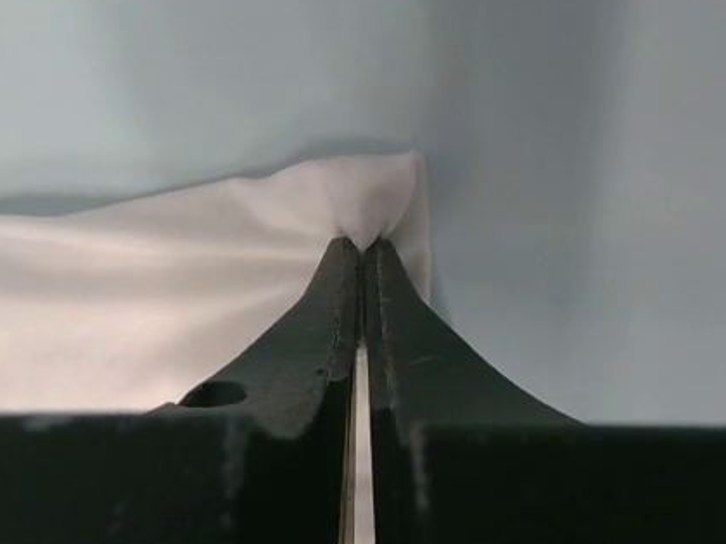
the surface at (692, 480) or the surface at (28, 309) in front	surface at (692, 480)
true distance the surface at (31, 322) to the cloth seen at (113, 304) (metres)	0.031
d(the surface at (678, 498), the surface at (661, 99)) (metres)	0.092
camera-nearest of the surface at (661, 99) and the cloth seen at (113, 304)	surface at (661, 99)
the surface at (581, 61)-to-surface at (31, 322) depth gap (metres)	0.091
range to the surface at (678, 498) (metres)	0.036
